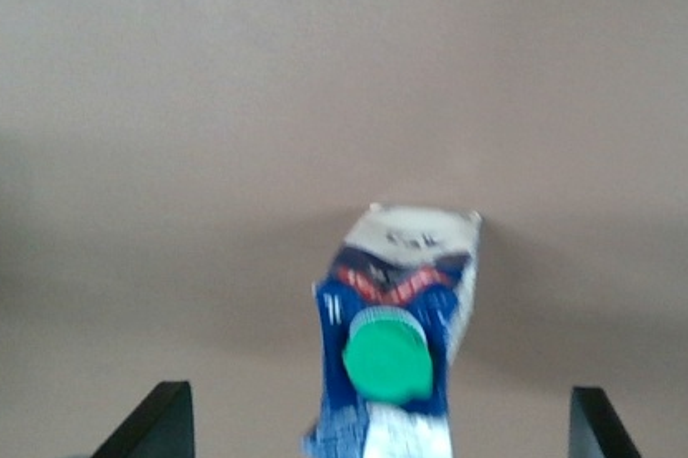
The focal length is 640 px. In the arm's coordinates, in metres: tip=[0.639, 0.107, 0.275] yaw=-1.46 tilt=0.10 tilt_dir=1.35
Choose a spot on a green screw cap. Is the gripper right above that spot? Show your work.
Green screw cap: pixel (387, 352)
Going straight down, the gripper lands at: (423, 297)
Gap right in the image ≈ -0.012 m
Gap up in the image ≈ -0.017 m
Image right, in the arm's axes = (cos(yaw), sin(yaw)) = (cos(-1.46), sin(-1.46)) = (0.111, -0.994)
Image up, in the arm's axes = (-sin(yaw), cos(yaw)) = (0.994, 0.111)
Move = gap right × image right + gap up × image up = -0.012 × (0.111, -0.994) + (-0.017) × (0.994, 0.111) = (-0.018, 0.010) m
Target = tip + move = (0.639, 0.107) + (-0.018, 0.010) = (0.621, 0.117) m
Distance to move = √((-0.018)² + 0.010²) = 0.021 m
Lined up (within 0.02 m)? 0.021 ≥ 0.02, so no
